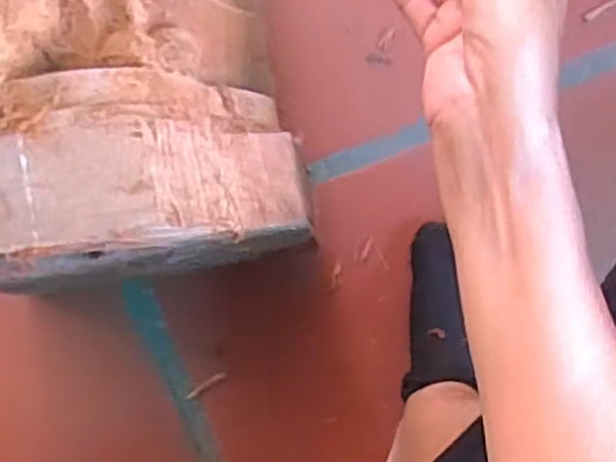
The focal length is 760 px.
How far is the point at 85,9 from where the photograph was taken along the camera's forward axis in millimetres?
335

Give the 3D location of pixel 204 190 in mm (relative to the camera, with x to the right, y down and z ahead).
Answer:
(-40, -16, 325)

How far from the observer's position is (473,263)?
30.6cm

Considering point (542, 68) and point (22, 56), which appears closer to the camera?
point (542, 68)

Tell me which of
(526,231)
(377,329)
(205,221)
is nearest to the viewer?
(526,231)

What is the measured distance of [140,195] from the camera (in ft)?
0.993

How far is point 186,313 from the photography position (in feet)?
1.973

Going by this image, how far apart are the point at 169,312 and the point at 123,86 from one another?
313 millimetres

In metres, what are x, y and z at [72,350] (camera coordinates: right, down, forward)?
(-0.172, 0.091, 0.602)

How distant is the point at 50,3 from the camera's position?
33.2 centimetres

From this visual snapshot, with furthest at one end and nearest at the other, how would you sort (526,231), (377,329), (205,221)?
(377,329)
(205,221)
(526,231)

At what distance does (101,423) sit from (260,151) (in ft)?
1.109

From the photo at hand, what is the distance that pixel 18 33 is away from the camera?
0.323m

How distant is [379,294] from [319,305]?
4.7 cm

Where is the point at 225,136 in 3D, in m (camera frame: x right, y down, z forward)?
(-0.034, -0.040, 0.344)

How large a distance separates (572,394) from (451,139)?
113 millimetres

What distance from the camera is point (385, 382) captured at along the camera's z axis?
570mm

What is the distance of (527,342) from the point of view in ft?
0.934

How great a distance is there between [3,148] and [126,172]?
4.5 cm

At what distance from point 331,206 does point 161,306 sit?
5.91 inches

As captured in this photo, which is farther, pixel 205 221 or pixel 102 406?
pixel 102 406

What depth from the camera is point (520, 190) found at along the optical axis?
291mm

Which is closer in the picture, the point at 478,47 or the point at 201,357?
the point at 478,47
